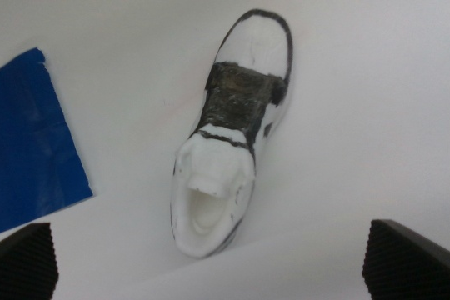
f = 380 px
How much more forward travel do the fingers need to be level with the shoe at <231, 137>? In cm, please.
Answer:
10.1 cm
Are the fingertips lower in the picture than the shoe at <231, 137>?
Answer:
yes
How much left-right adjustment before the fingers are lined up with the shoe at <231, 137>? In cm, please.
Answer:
right by 1.4 cm
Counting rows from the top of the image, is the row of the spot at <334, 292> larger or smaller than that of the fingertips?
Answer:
larger
